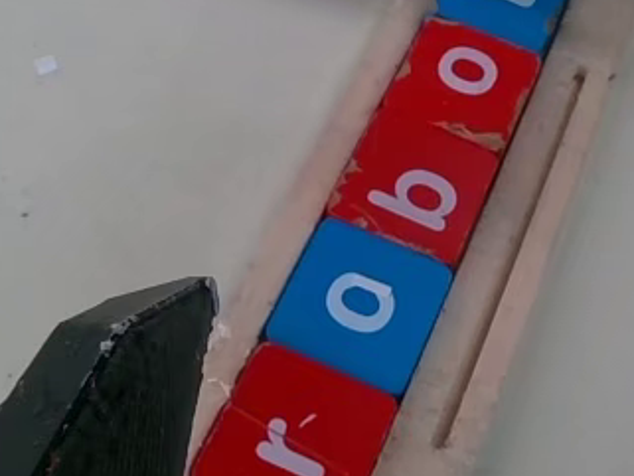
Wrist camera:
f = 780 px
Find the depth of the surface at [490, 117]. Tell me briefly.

18.4 centimeters.

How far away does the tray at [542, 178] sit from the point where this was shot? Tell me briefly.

Somewhere near 18.4 centimeters.

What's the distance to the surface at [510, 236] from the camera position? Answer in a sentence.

The depth is 17.7 centimeters.

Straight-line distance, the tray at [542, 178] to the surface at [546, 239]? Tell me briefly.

~1.7 centimeters

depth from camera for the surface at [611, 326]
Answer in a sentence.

The surface at [611, 326] sits about 16.8 centimeters away.

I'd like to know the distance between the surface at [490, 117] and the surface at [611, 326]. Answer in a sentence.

They're about 5.7 centimeters apart.

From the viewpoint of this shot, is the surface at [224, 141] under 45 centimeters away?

yes

